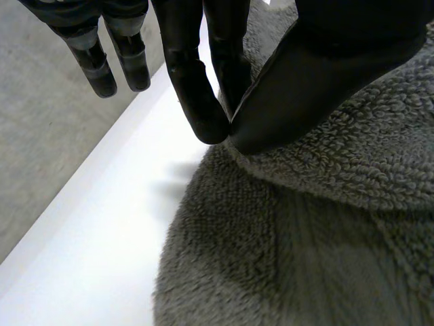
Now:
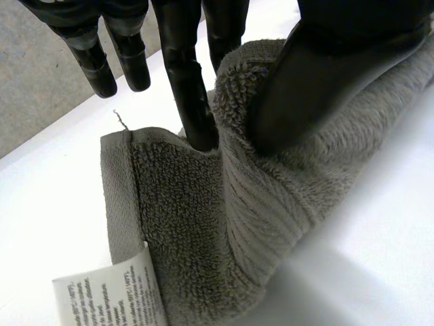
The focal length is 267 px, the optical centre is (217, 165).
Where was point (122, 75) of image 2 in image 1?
[86, 159]
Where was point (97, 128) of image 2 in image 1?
[65, 266]
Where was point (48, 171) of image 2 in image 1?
out of view
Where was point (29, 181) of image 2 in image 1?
out of view
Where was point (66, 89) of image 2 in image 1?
[12, 206]
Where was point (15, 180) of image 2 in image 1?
out of view
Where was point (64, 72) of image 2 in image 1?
[2, 183]
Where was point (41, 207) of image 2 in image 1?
out of view
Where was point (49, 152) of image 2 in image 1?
out of view
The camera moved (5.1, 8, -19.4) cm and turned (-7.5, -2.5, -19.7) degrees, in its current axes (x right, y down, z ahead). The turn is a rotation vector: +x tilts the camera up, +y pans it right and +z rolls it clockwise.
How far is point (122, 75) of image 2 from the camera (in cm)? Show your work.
Same point in image 1: (86, 159)
Lens distortion: small
Without the rotation = (86, 159) rotated by (7.5, 2.5, 19.7) degrees = (113, 83)
Shift in x = 113 - 122 = -9 px, too small to triangulate
Depth ≈ 70.9 cm
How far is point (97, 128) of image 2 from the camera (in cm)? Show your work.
Same point in image 1: (65, 266)
Lens distortion: small
Without the rotation = (65, 266) rotated by (7.5, 2.5, 19.7) degrees = (66, 175)
Shift in y = 175 - 128 = 47 px
Pixels from centre = 175 - 165 = 10 px
Depth = (focal length · move down - pixels from centre · move ahead) / shift = (267 · 8 - 10 · (-19.4)) / 47 = (2136 - (-194)) / 47 = 2330 / 47 = 49.6 cm
